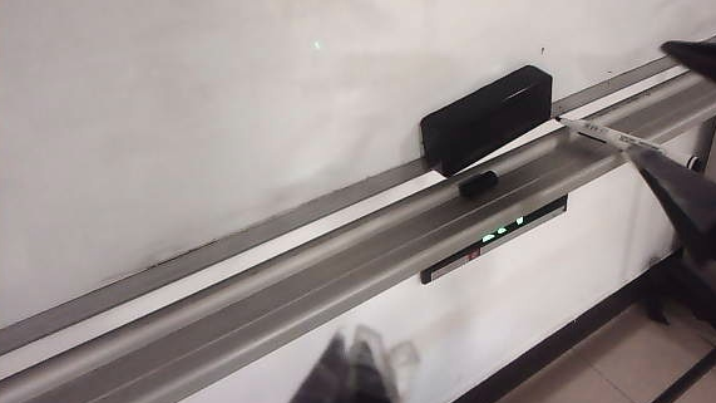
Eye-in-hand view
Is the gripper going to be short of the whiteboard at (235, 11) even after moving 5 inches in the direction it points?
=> yes
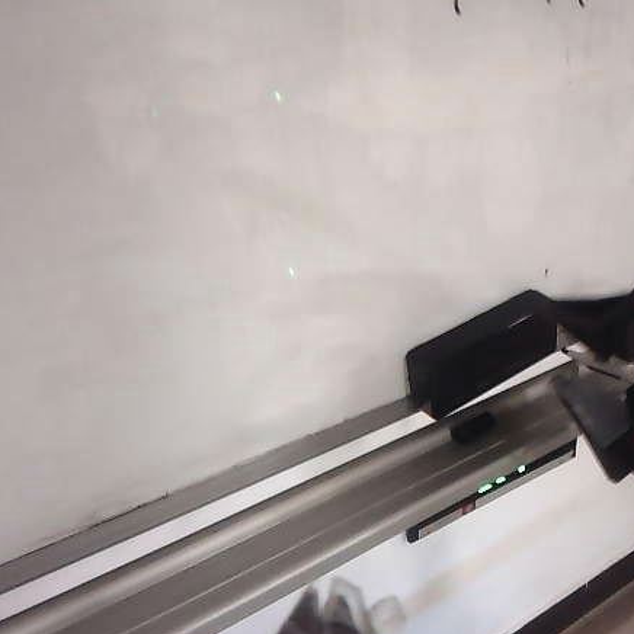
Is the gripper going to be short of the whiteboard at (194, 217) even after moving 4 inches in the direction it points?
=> yes
